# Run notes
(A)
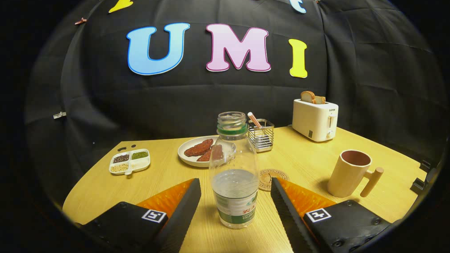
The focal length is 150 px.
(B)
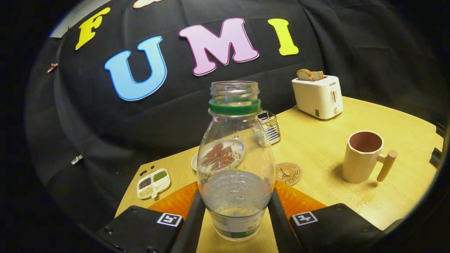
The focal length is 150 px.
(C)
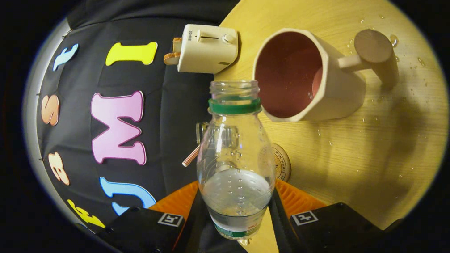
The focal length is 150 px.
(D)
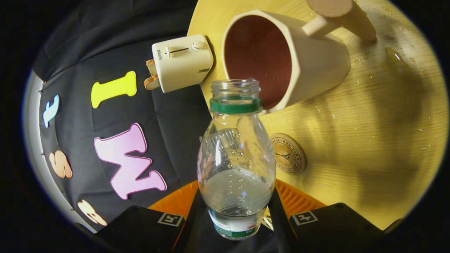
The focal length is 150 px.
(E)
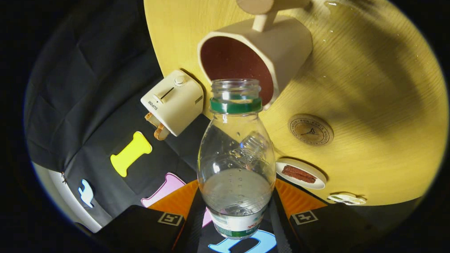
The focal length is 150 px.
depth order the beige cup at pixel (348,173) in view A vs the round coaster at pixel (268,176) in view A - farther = The round coaster.
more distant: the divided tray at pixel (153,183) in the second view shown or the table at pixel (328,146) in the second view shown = The divided tray.
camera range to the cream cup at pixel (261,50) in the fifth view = 0.077 metres.
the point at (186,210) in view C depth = 0.085 metres.
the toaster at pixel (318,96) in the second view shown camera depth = 0.423 metres.
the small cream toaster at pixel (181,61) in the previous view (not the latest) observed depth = 0.315 metres.
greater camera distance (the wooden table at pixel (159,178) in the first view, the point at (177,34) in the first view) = The point at (177,34) in the first view.
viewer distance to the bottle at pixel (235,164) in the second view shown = 0.089 metres.
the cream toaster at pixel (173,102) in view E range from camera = 0.358 metres.
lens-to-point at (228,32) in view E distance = 0.082 metres.
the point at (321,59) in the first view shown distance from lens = 0.777 metres.
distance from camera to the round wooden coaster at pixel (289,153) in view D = 0.241 metres.
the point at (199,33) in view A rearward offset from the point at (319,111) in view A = 0.103 metres.
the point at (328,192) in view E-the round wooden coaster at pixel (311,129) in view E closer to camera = The round wooden coaster at pixel (311,129) in view E.
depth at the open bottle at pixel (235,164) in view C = 0.088 metres.
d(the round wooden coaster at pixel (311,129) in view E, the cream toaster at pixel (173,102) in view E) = 0.329 metres.
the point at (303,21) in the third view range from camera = 0.144 metres.
